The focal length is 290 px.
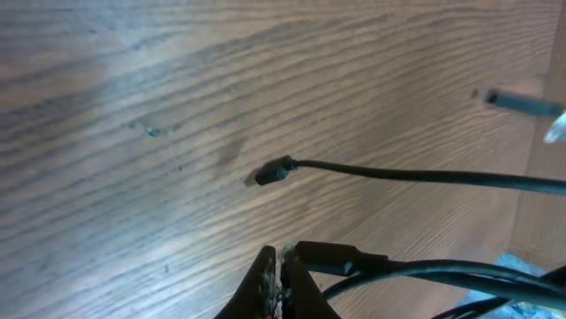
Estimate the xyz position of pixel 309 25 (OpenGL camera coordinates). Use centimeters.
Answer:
(1.9, 9.7, -20.9)

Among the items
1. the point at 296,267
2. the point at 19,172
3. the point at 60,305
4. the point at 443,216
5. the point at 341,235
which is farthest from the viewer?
the point at 443,216

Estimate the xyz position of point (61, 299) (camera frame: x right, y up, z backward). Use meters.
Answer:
(-0.122, -0.078, -0.158)

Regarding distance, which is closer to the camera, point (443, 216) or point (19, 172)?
point (19, 172)

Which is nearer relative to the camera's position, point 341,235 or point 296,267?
point 296,267

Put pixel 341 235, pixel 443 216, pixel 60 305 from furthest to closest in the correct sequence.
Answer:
pixel 443 216 → pixel 341 235 → pixel 60 305

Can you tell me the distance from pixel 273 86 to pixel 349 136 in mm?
95

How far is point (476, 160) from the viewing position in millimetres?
455

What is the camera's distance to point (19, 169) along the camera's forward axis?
0.134 metres

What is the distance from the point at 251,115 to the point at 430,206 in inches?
12.44

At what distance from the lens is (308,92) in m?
0.223

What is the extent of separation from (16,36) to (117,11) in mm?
43

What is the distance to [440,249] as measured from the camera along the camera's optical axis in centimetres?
45.8

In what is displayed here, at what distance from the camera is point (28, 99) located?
0.130 meters

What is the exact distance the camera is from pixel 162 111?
16.5 cm

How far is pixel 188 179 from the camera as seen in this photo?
184mm

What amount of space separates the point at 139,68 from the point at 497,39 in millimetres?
456

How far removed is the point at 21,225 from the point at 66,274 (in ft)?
0.118

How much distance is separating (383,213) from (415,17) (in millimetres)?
207

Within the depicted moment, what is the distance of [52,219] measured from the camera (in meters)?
0.147

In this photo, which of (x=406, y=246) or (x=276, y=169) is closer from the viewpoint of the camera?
(x=276, y=169)

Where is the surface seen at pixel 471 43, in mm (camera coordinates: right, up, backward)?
(233, 143, -353)

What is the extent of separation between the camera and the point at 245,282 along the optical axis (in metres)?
0.069
